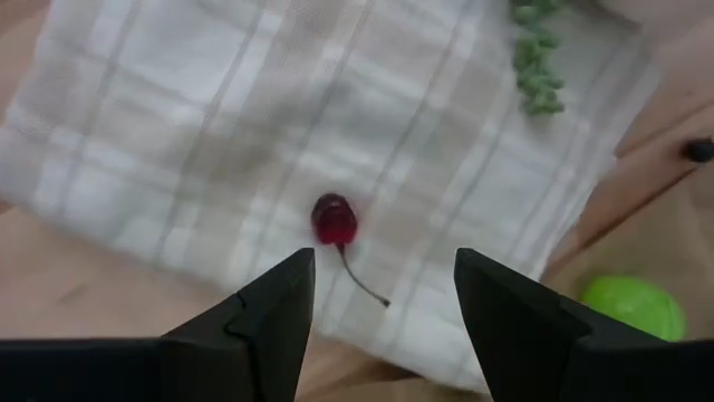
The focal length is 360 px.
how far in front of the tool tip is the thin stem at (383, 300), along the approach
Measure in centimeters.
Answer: 5.1
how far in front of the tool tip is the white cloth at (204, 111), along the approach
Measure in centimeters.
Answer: 5.0
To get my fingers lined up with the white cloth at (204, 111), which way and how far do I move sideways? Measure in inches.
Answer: left 2.8
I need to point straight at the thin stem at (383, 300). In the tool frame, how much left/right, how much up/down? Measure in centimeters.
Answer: right 0.1 / down 4.8
